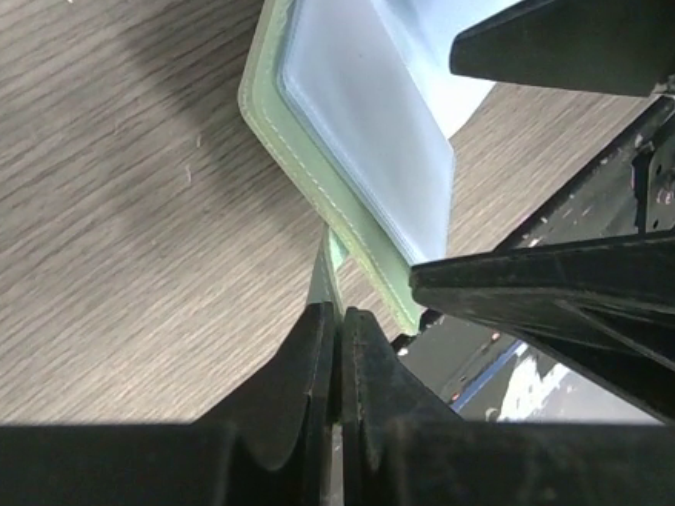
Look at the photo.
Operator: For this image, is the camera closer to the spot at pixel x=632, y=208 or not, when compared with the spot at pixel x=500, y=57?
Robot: No
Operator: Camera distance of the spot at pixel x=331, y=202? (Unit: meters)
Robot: 0.153 m
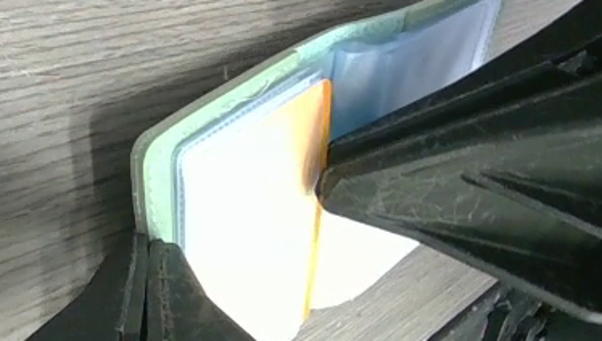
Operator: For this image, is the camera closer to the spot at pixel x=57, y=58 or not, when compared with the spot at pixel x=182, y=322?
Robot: No
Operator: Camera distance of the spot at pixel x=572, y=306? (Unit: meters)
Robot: 0.194 m
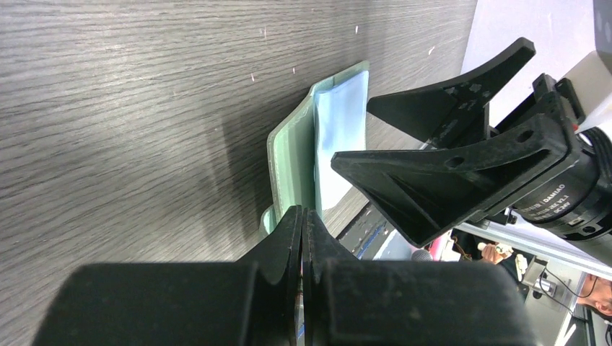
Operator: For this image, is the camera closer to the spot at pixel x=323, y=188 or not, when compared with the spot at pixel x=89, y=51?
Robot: No
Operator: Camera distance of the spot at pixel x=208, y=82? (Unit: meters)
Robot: 0.134 m
